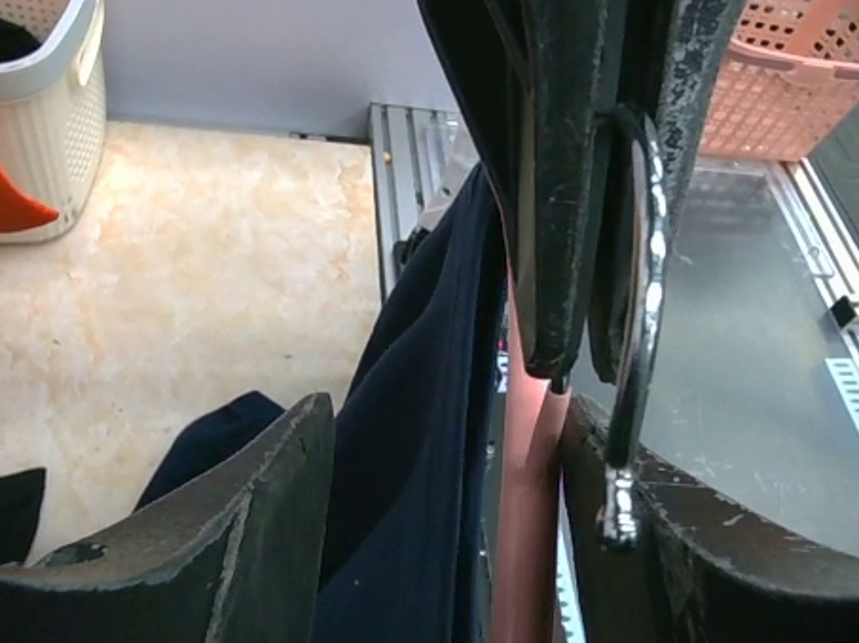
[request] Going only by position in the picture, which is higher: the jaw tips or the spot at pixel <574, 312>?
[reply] The spot at pixel <574, 312>
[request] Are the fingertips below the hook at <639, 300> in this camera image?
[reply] Yep
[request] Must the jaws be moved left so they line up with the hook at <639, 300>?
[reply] Nope
